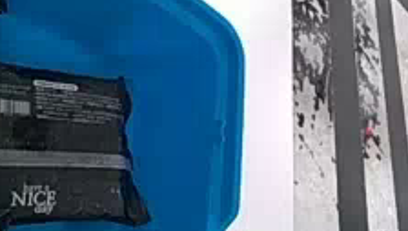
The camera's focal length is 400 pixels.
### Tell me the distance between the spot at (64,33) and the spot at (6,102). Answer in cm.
8

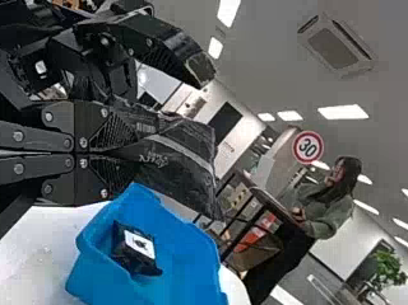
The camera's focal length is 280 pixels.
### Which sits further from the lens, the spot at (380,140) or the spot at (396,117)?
spot at (380,140)

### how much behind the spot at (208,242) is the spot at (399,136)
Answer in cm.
282

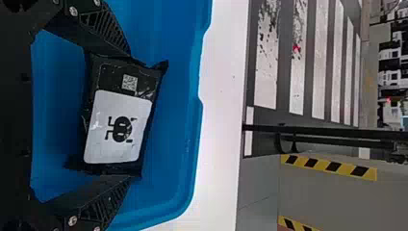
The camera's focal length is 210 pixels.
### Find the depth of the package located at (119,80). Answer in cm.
20

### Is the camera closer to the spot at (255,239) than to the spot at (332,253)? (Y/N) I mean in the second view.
Y

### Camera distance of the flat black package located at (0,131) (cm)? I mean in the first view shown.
16

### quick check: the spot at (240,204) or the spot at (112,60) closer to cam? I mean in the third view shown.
spot at (112,60)

